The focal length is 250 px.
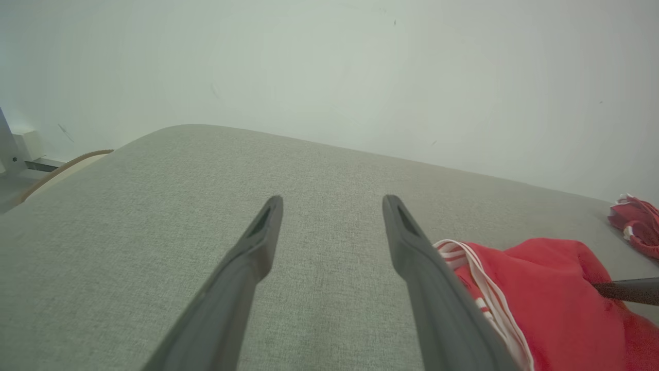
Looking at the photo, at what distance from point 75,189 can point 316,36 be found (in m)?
0.504

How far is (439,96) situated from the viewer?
0.607m

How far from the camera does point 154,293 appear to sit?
7.08 inches

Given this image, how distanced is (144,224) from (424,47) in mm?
607

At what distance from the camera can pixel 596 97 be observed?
1.952 ft

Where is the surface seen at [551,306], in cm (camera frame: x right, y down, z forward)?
(18.1, 10.5, 19.9)

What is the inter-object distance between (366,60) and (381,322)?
0.542 m

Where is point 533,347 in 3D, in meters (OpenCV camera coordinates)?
(0.147, 0.122, 0.175)

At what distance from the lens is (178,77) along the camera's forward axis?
0.604m

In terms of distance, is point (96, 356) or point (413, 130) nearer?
point (96, 356)

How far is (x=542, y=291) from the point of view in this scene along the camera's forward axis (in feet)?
0.677

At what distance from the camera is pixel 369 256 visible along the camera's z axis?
239 millimetres

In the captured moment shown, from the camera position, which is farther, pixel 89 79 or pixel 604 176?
pixel 604 176

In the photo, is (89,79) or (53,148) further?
(53,148)

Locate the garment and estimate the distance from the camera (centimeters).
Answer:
[545,298], 20.3 centimeters

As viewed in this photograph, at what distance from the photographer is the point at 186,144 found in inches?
15.17

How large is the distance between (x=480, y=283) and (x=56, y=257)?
0.344 meters

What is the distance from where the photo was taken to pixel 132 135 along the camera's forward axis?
2.215ft
